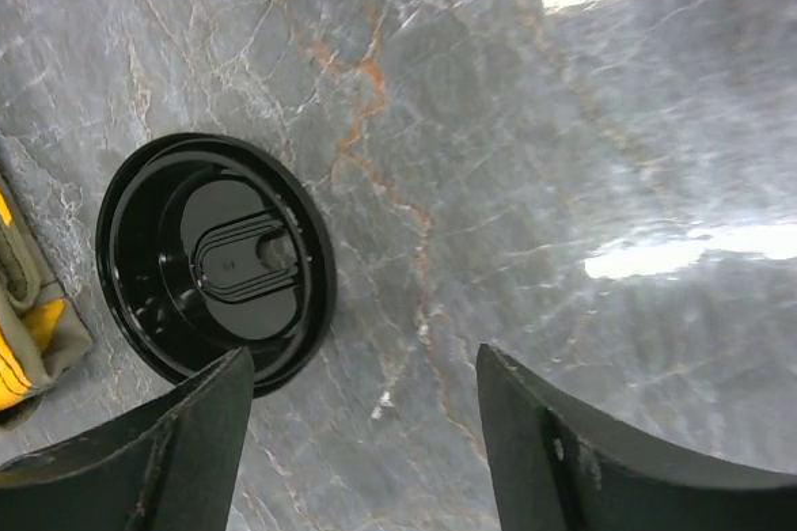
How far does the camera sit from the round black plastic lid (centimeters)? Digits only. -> 19.2
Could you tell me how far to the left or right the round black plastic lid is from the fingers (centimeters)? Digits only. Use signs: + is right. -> -5.4
